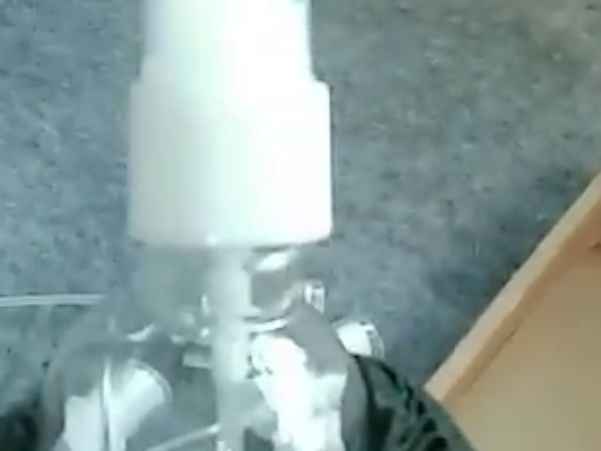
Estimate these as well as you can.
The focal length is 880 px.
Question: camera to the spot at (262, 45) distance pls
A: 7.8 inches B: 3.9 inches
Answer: B

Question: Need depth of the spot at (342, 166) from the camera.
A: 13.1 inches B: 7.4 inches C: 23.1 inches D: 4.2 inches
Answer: A

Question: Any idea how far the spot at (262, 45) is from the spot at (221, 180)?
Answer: 0.6 inches.

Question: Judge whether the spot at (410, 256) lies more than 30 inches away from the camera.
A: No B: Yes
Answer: A

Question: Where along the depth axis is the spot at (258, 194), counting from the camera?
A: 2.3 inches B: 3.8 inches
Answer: B

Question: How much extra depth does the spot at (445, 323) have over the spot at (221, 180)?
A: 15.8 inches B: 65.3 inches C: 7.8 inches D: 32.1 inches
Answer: C

